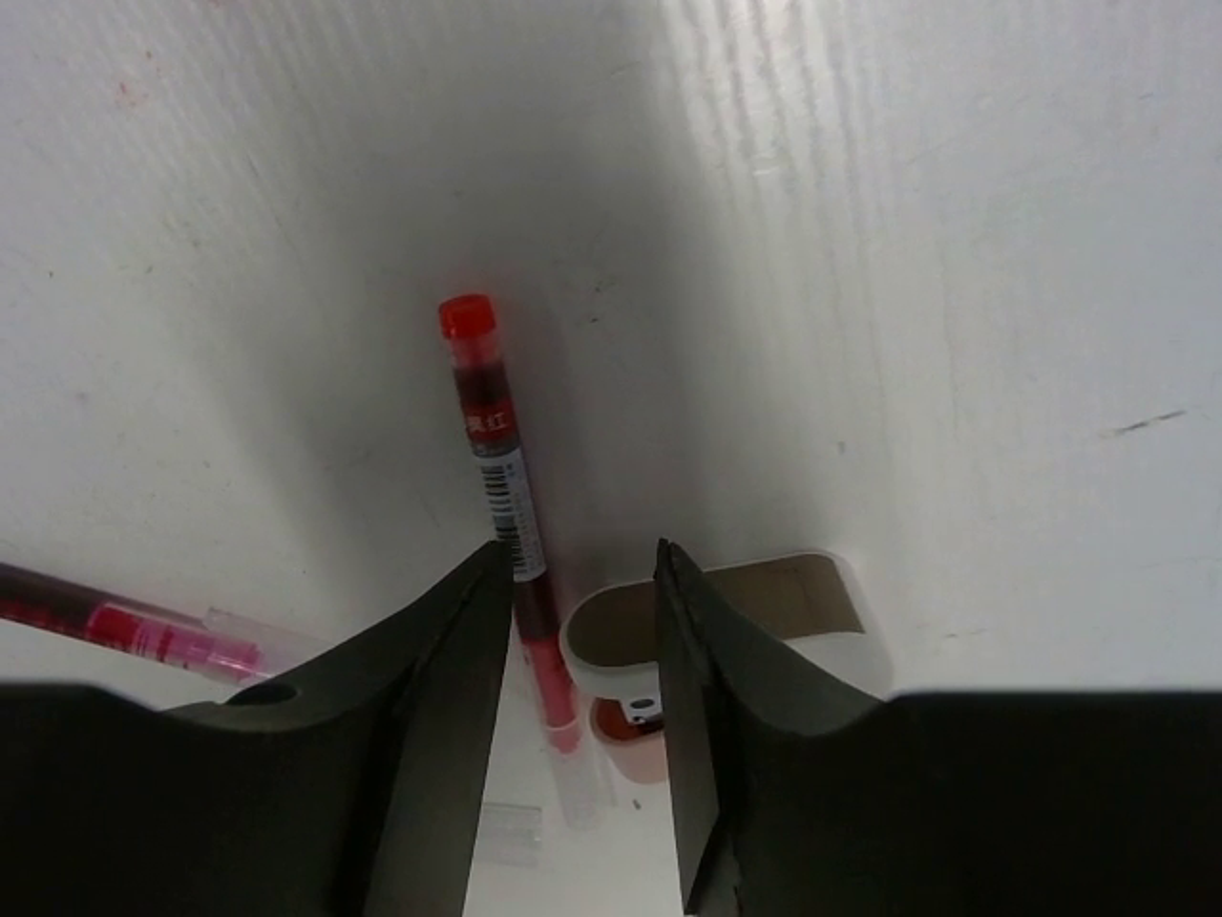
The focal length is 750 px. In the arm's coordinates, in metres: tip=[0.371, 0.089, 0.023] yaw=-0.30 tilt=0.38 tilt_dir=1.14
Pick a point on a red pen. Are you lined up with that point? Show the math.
Red pen: pixel (468, 319)
Spot straight below the gripper: (579, 524)
Gap right in the picture ≈ -0.020 m
Gap up in the picture ≈ 0.046 m
Picture right, in the arm's axes = (cos(yaw), sin(yaw)) = (cos(-0.30), sin(-0.30)) = (0.955, -0.296)
Picture up, in the arm's axes = (-sin(yaw), cos(yaw)) = (0.296, 0.955)
Move = gap right × picture right + gap up × picture up = -0.020 × (0.955, -0.296) + 0.046 × (0.296, 0.955) = (-0.005, 0.050) m
Target = tip + move = (0.371, 0.089) + (-0.005, 0.050) = (0.366, 0.139) m
Distance to move = √((-0.005)² + 0.050²) = 0.050 m
Lined up (within 0.02 m)? 0.050 ≥ 0.02, so no
